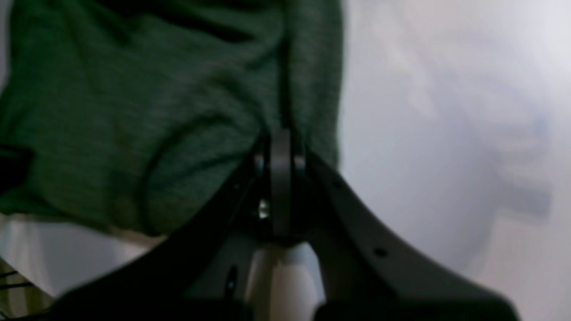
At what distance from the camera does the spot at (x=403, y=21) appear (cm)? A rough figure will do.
Somewhere near 11 centimeters.
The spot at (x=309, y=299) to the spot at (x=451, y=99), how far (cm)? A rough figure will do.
Approximately 12 centimeters.
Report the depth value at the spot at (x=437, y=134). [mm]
Depth: 108 millimeters.
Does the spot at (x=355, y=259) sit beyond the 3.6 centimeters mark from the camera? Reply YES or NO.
YES
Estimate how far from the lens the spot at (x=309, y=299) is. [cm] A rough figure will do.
Estimated at 12 centimeters.
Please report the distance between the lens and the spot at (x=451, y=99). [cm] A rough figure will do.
Roughly 11 centimeters.
